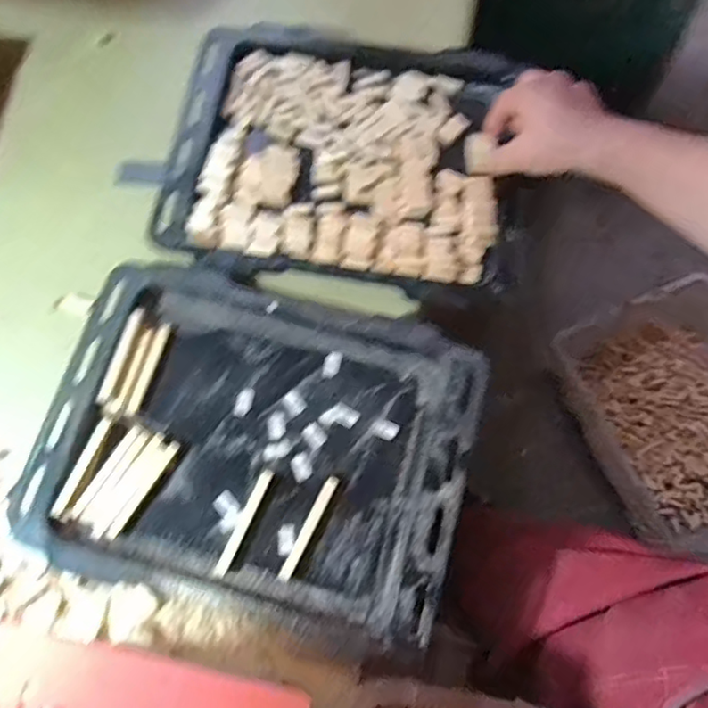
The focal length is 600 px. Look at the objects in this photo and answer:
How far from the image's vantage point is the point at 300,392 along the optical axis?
531mm

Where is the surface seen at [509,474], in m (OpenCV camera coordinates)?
(0.307, 0.239, 1.178)

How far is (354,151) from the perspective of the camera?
59.5cm

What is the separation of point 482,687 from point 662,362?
33.82 inches

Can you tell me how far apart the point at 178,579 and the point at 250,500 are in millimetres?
81

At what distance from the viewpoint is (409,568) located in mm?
468

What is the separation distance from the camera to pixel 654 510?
113.2 cm

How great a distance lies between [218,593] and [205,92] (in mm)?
476

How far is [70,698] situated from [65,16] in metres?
0.685

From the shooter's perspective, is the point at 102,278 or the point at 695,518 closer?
the point at 102,278

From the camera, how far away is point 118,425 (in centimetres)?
52.3

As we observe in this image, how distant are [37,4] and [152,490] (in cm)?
56.6

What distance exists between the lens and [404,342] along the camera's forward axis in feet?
1.740

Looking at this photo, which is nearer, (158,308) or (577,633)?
(577,633)

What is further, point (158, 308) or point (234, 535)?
point (158, 308)

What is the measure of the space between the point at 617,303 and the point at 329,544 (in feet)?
2.971

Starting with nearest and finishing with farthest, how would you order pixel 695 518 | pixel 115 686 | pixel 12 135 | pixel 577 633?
pixel 115 686 < pixel 577 633 < pixel 12 135 < pixel 695 518

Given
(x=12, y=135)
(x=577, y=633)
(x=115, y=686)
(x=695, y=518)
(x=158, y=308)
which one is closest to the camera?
(x=115, y=686)

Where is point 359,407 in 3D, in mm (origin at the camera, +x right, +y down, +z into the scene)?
(5, 47, 525)

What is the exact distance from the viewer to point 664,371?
117.3cm

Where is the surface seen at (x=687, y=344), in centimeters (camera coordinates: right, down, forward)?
(65.5, -1.8, 117.2)

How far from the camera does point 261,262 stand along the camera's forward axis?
0.553 metres

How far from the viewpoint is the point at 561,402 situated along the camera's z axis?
1160 mm
